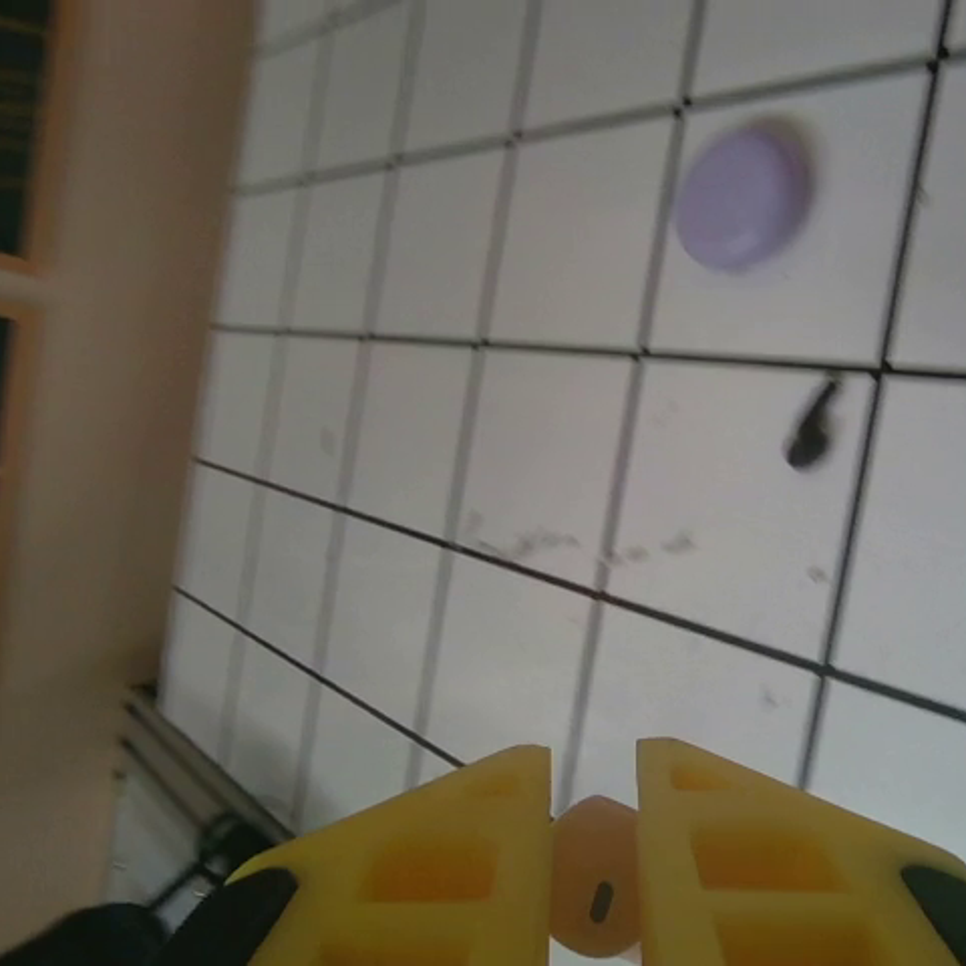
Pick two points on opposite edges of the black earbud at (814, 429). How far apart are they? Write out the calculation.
Physical size ≈ 3.4 cm
Edges: (795, 469), (841, 378)
Apparent size = sqrt((841 - 795)^2 + (469 - 378)^2) = 102 px
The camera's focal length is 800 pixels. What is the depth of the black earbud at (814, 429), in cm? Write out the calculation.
Depth = focal length * physical size / apparent size = 800 * 3.4 / 102 = 26.7 cm
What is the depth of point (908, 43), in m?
0.258
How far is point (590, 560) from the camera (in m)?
0.334
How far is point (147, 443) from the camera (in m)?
0.629
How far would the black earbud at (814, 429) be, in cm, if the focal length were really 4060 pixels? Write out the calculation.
Depth = focal length * physical size / apparent size = 4060 * 3.4 / 102 = 135.3 cm
